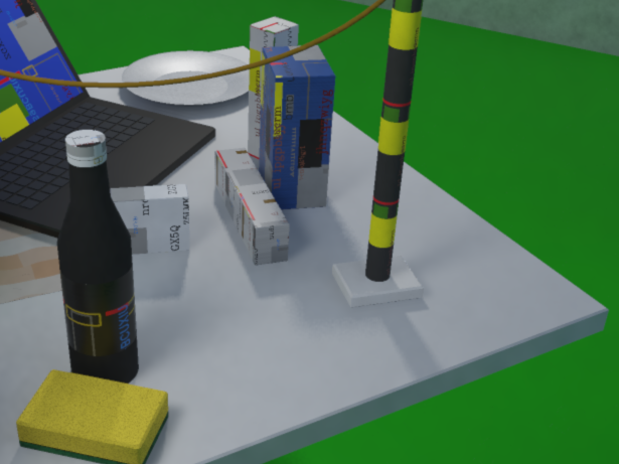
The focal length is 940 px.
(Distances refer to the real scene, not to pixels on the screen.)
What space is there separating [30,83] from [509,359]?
0.709 meters

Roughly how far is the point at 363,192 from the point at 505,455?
89.7 cm

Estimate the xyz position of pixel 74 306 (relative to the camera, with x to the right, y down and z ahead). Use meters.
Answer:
(-0.193, 0.061, 0.766)

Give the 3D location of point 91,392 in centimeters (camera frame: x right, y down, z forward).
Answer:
(-18.1, 13.3, 76.9)

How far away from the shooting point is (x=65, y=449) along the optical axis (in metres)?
0.739

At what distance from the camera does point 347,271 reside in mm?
961

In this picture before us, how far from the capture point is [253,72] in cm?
113.4

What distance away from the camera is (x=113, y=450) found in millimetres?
727

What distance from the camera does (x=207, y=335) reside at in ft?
2.901

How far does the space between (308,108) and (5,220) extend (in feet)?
1.175

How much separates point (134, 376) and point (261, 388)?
0.372 feet

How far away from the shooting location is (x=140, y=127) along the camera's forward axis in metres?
1.220

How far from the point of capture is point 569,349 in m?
2.108

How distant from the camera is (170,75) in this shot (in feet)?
4.557

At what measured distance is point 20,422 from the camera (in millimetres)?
736

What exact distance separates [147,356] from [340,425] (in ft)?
0.614

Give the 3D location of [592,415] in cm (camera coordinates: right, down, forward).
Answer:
(57.5, 37.3, 193.2)

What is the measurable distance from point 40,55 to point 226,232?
16.02 inches
